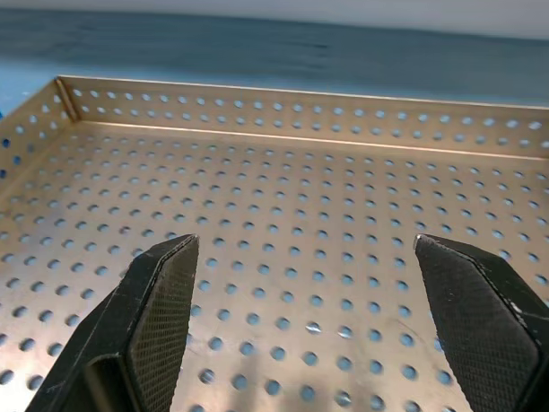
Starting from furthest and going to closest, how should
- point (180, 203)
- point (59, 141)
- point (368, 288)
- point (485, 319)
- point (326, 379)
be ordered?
point (59, 141) > point (180, 203) > point (368, 288) > point (326, 379) > point (485, 319)

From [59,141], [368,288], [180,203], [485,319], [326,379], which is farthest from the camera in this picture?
[59,141]

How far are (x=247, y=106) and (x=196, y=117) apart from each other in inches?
1.66

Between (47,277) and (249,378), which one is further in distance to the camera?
(47,277)

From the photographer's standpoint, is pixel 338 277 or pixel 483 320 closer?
pixel 483 320

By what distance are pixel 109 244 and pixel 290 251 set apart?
0.349 feet

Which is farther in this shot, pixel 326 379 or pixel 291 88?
pixel 291 88

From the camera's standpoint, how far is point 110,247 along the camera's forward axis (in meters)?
0.204

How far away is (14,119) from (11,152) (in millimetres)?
23

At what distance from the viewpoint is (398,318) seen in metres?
0.173

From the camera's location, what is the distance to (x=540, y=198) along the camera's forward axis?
231 millimetres

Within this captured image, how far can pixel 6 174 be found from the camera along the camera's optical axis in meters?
0.239

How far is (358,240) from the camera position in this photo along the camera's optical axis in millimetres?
207

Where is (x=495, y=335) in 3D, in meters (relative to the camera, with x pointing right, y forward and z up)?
(0.042, 0.067, -0.025)

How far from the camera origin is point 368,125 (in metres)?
0.276

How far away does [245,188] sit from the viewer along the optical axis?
23.8 cm

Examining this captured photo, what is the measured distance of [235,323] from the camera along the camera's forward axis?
0.171 m

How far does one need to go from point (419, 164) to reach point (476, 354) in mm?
202

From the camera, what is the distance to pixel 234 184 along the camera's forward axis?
0.792 feet

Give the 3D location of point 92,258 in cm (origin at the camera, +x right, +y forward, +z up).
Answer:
(-10.4, 19.8, -3.0)

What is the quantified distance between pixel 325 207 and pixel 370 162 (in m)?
0.060

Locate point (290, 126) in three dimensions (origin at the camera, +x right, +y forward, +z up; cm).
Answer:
(1.2, 27.6, 6.2)

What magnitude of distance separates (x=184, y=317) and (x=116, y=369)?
31 millimetres
